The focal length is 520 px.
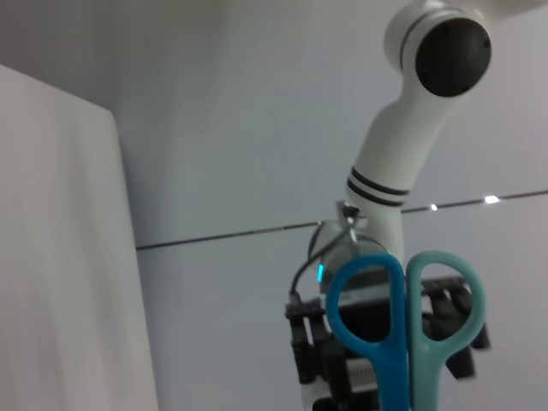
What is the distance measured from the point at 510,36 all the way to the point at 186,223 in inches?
20.63

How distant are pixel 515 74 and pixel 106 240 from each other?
1.930 feet

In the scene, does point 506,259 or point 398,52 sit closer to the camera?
point 398,52

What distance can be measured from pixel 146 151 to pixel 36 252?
1.124 feet

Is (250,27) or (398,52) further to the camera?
(250,27)

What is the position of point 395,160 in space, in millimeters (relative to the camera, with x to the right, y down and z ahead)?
(85, -34, 385)

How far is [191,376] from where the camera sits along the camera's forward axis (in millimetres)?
773

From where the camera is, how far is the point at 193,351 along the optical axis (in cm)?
77.1

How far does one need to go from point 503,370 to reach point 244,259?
0.423m

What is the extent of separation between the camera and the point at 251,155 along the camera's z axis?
2.417ft

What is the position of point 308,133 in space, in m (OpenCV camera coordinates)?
(0.041, -0.104, 0.735)

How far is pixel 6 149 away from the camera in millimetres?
375

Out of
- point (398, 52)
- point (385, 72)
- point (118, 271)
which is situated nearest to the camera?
point (398, 52)

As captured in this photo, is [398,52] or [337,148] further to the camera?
[337,148]

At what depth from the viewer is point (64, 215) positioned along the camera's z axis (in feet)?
1.556

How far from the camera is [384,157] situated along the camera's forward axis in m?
0.386

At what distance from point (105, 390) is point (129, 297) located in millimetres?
152

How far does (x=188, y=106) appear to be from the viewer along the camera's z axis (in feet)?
2.356

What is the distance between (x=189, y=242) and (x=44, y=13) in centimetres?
36.2

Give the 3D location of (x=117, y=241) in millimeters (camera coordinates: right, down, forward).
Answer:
(-200, 43, 641)

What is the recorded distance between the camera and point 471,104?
2.416 feet

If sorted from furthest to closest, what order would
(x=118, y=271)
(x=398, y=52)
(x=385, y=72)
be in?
(x=385, y=72)
(x=118, y=271)
(x=398, y=52)

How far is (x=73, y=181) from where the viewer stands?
0.510 m
